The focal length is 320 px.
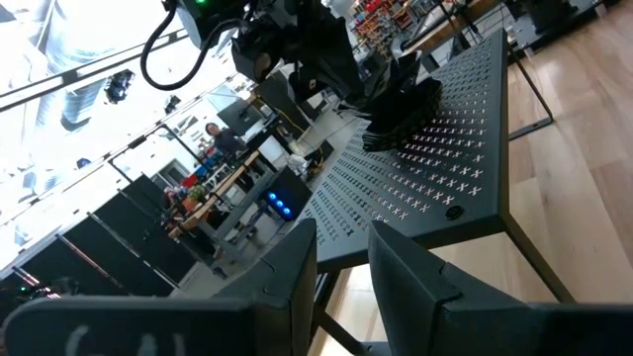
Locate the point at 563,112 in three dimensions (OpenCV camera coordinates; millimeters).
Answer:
(291, -82, 377)

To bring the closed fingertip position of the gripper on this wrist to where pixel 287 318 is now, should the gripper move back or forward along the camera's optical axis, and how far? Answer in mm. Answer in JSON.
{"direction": "back", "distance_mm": 57}

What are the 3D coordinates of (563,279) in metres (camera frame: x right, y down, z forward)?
(0.185, 0.074, 0.240)

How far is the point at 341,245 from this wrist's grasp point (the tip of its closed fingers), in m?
0.141

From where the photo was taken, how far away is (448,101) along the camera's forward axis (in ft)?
0.972

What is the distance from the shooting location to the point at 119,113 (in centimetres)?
353.1

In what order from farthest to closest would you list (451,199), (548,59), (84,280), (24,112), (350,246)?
(84,280)
(24,112)
(548,59)
(350,246)
(451,199)

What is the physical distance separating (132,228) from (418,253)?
4.229 m

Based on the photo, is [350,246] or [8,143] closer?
[350,246]

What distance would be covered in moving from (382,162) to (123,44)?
3.584 m

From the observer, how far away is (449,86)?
32.2cm

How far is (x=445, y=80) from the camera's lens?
0.348 metres

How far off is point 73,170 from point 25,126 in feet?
2.517

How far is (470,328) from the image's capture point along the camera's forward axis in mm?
49

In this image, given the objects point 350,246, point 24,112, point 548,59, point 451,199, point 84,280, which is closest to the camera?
point 451,199

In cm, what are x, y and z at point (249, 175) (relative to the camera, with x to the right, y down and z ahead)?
(-86.7, -7.2, 402.5)

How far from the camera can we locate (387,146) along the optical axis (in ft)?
1.045

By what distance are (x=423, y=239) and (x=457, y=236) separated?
0.062ft

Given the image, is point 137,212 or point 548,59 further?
point 137,212

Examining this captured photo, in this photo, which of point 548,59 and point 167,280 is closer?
point 548,59

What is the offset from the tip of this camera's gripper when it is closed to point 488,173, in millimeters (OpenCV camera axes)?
(85, -23, 70)

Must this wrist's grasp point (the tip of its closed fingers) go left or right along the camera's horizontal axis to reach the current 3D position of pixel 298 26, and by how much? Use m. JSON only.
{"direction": "left", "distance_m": 0.032}

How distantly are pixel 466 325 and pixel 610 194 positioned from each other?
30.5 cm

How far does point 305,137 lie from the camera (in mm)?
4483

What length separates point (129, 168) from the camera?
3603mm

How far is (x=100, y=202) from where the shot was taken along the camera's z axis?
3.559 meters

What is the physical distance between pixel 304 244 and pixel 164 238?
4.180 metres
